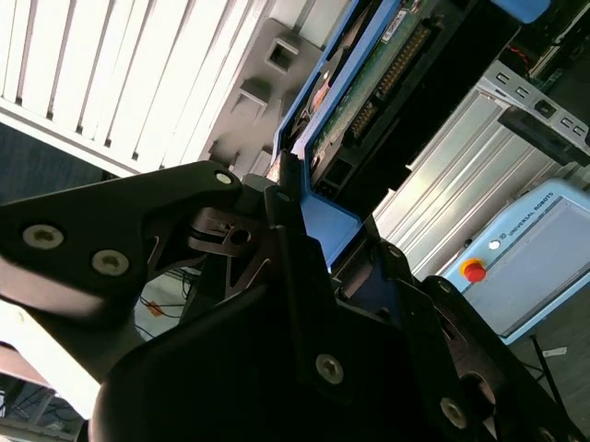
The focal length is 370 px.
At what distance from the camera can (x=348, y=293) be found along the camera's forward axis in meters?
0.130

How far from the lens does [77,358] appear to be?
6.2 centimetres

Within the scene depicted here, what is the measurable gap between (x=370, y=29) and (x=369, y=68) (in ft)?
0.074

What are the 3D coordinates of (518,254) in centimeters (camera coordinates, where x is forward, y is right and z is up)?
(55.6, 34.5, -5.5)

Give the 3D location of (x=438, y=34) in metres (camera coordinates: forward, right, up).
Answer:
(0.107, 0.043, 0.055)

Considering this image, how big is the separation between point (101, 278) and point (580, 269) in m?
0.715

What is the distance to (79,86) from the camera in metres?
0.470

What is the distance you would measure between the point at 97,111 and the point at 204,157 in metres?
0.154

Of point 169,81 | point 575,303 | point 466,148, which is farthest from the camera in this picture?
point 575,303

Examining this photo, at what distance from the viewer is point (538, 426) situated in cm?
8.4

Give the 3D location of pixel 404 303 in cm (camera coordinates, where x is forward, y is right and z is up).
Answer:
(9.6, 2.9, -2.2)

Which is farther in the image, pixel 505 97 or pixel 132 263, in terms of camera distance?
pixel 505 97

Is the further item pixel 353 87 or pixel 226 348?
pixel 353 87

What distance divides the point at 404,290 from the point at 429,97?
0.200 ft

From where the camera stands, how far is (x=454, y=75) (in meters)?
0.110

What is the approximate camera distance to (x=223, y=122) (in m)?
0.483

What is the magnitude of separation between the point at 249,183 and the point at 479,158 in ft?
1.590

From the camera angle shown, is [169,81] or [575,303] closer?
[169,81]

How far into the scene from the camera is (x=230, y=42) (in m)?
0.440

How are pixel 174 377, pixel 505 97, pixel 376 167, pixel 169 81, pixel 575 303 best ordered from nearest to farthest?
pixel 174 377 < pixel 376 167 < pixel 505 97 < pixel 169 81 < pixel 575 303

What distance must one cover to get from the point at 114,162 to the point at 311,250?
1.690ft

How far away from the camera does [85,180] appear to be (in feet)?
4.792

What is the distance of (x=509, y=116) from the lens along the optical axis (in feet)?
1.128
